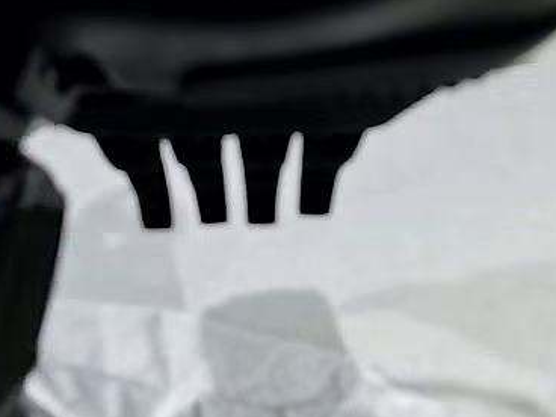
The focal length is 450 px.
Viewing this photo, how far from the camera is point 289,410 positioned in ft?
0.96

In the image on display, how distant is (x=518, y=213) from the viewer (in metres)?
0.33

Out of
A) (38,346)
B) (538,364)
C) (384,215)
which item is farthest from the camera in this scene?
(384,215)

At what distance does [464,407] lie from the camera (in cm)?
26.8

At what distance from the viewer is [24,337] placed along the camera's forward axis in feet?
0.26

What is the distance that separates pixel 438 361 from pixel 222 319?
154 millimetres

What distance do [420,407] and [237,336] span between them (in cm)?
13.1

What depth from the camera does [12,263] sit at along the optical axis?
6.9 centimetres

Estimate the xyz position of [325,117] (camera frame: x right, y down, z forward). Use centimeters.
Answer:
(0.7, -1.5, 7.6)

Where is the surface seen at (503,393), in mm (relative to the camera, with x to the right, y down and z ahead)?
(130, 108, 266)

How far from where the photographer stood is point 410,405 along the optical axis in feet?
0.91

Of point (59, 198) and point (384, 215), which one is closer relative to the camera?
point (59, 198)

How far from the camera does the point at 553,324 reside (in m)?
0.28

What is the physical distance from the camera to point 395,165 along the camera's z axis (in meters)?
0.39

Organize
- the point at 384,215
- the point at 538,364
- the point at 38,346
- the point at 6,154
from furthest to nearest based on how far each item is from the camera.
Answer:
the point at 384,215 > the point at 538,364 > the point at 38,346 > the point at 6,154

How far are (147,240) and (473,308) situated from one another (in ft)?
0.91

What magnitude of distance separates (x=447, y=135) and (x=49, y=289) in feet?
1.23

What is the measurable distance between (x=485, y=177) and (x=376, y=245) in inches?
3.89

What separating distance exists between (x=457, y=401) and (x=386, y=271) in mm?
96

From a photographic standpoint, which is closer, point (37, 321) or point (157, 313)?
point (37, 321)

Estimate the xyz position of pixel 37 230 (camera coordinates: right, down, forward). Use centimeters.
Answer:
(-4.0, 0.4, 7.2)

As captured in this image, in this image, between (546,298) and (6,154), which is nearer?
(6,154)

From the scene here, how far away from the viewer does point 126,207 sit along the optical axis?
0.46m
